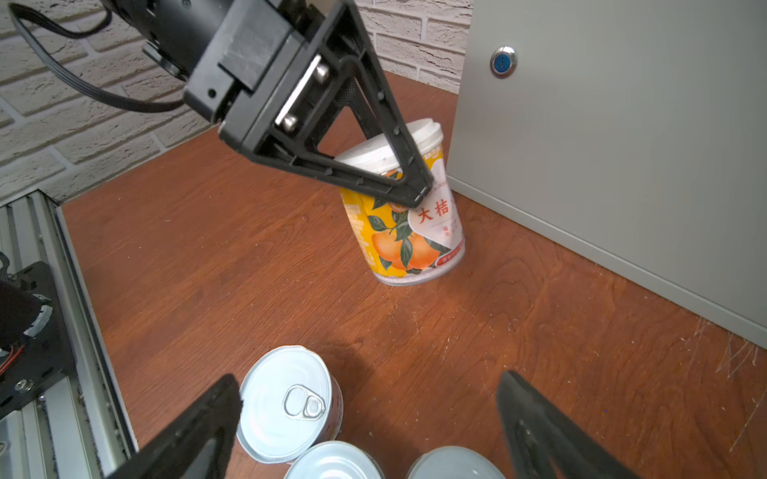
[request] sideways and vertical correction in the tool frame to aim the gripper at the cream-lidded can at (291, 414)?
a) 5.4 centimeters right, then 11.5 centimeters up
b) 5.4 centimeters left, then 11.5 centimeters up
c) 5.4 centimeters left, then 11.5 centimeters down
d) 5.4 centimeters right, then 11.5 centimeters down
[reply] c
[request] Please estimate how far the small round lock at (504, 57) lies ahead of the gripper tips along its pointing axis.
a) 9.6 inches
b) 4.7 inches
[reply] a
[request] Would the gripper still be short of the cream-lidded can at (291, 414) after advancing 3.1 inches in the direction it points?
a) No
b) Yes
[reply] a
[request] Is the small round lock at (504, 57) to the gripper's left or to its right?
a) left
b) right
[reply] b
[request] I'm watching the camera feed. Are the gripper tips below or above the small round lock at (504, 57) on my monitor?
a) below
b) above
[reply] a
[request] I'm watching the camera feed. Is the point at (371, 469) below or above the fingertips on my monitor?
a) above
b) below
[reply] b
